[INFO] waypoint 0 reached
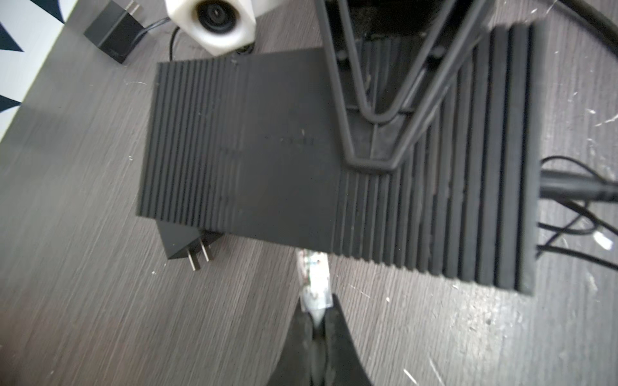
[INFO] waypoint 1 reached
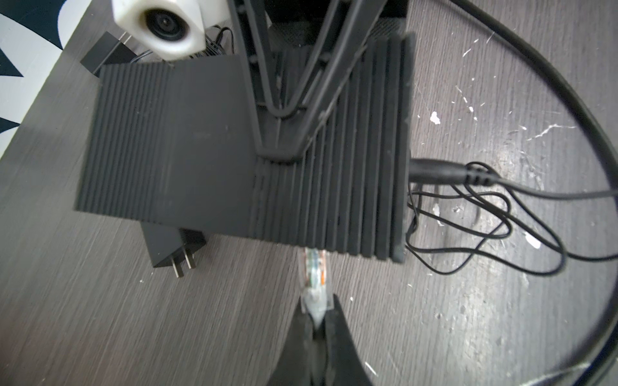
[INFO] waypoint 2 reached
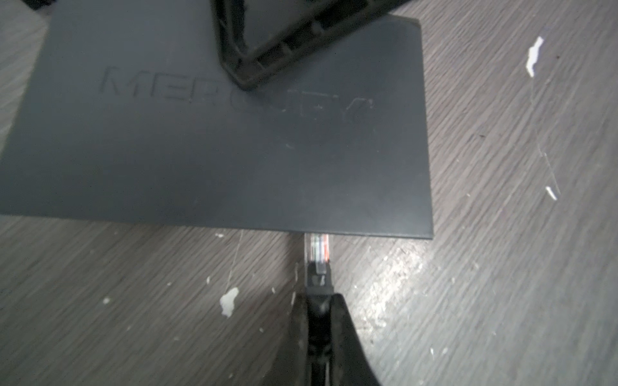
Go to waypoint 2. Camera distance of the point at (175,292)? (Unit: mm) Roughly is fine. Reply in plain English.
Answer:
The point at (175,292) sits about 90 mm away.
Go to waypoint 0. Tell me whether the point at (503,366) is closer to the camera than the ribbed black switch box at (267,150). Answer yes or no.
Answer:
No
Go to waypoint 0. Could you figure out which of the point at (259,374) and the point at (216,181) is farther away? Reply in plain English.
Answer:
The point at (259,374) is further.
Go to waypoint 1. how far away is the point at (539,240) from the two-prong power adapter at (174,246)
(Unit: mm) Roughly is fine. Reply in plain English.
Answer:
Around 270 mm, point to point.
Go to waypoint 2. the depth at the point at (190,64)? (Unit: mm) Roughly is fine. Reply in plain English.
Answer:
Somewhere near 90 mm.
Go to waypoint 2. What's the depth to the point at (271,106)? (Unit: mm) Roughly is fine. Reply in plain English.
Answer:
I'd estimate 92 mm.
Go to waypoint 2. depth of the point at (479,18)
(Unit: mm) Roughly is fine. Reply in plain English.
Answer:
The camera is 139 mm from the point at (479,18).
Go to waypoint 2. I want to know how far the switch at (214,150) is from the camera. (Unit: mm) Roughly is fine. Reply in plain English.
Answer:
The depth is 85 mm.
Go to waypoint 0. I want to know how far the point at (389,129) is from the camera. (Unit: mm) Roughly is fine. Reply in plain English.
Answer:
Around 63 mm.
